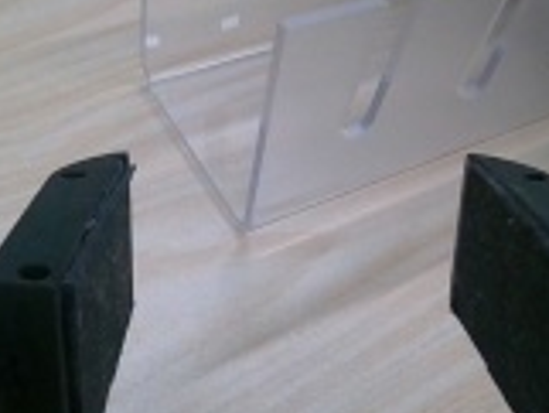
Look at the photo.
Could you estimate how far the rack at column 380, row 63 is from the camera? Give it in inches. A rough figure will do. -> Roughly 7in.
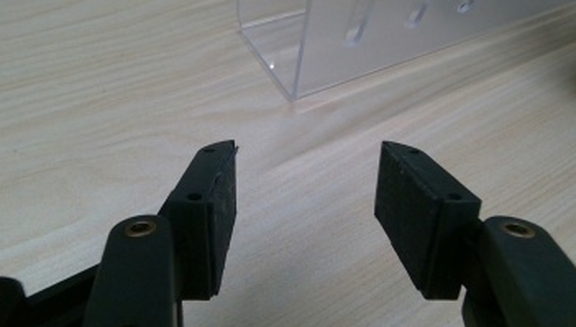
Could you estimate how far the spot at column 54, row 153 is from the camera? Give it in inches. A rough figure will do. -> Roughly 6in.
